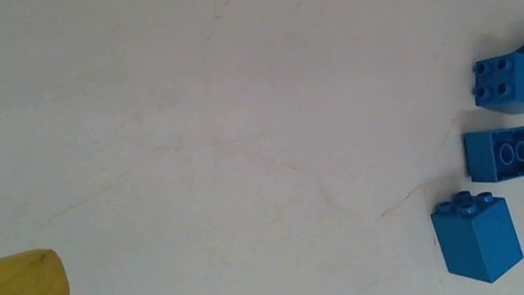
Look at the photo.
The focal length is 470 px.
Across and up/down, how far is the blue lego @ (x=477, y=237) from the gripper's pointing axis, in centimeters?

You'd move 10.1 centimeters right and 10.8 centimeters down.

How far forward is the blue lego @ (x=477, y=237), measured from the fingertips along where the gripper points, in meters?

0.130 meters along the approach axis.

